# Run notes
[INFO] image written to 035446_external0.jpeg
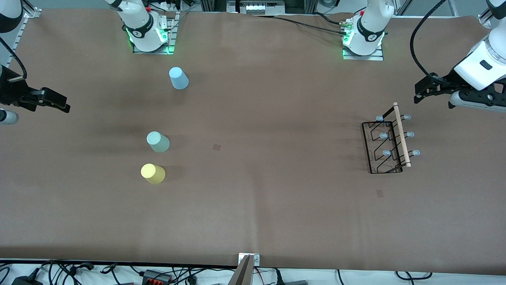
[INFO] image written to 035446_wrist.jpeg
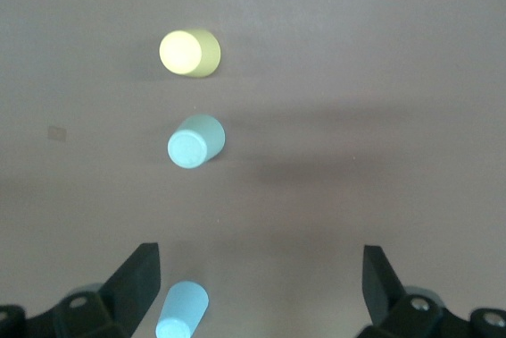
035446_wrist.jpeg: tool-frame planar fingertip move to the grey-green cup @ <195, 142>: Left 11.4 centimetres, then up 0.3 centimetres.
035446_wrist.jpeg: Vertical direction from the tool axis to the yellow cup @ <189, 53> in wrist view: Up.
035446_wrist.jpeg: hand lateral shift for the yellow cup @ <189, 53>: Left 11.7 centimetres.
